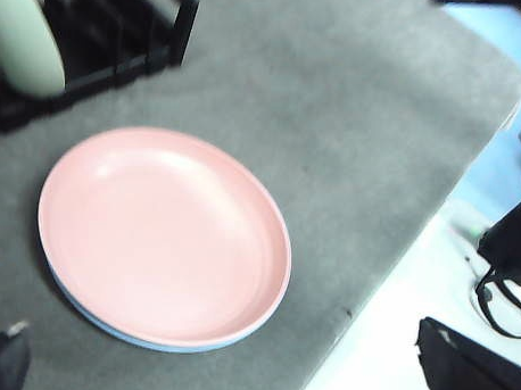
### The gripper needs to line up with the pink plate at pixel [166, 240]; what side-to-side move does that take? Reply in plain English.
It comes to 0.050 m left.

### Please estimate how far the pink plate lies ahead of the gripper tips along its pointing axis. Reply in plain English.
0.289 m from the fingertips.

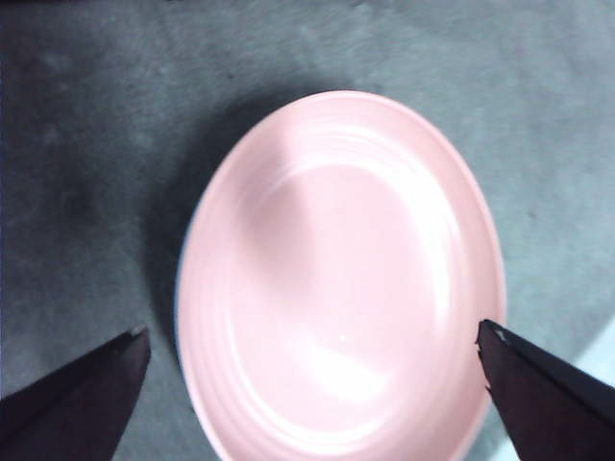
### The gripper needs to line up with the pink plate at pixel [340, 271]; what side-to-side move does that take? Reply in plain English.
It comes to 0.013 m right.

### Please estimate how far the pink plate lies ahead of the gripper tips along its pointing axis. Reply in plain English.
0.106 m from the fingertips.

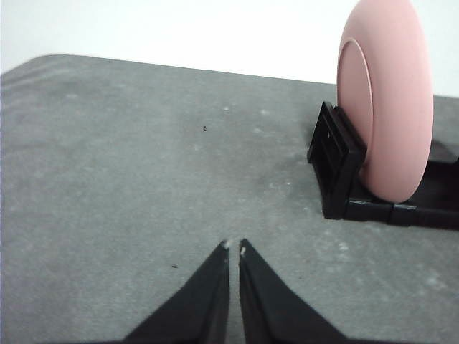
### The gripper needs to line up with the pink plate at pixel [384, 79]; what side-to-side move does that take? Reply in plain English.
It comes to 0.110 m right.

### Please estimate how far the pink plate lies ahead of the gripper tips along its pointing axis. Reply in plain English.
0.148 m from the fingertips.

